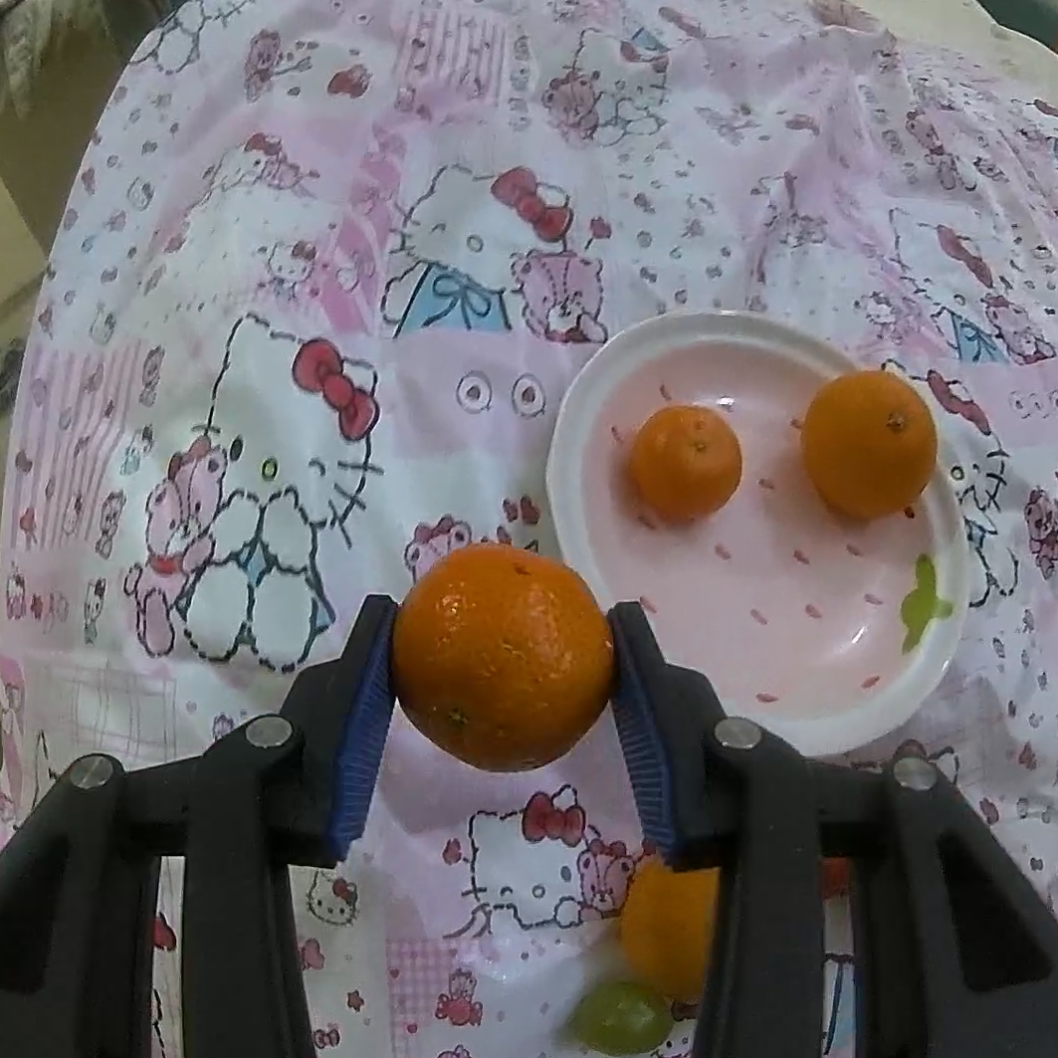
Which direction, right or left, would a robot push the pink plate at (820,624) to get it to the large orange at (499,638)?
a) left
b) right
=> a
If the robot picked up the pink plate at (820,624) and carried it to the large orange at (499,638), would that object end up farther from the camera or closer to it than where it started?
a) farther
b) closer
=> b
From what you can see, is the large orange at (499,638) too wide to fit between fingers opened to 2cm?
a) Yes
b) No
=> a
